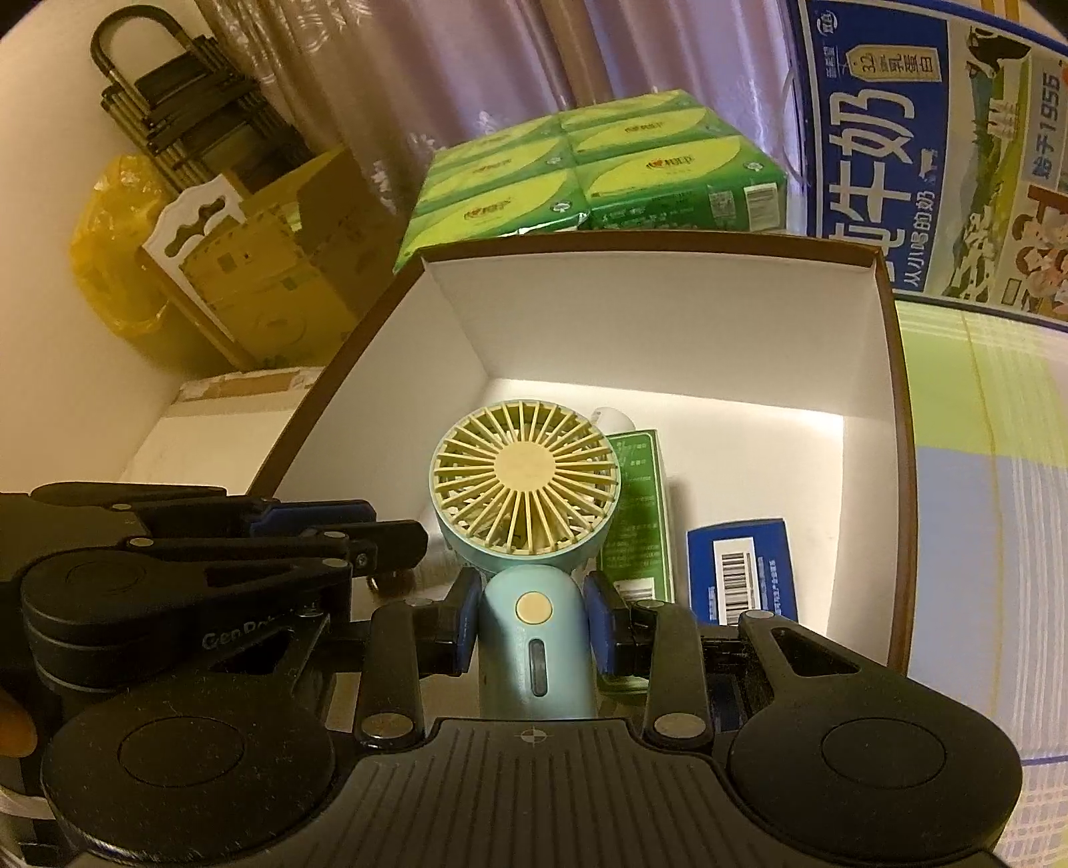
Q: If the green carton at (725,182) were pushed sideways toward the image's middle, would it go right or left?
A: left
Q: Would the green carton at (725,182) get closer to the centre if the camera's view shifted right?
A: yes
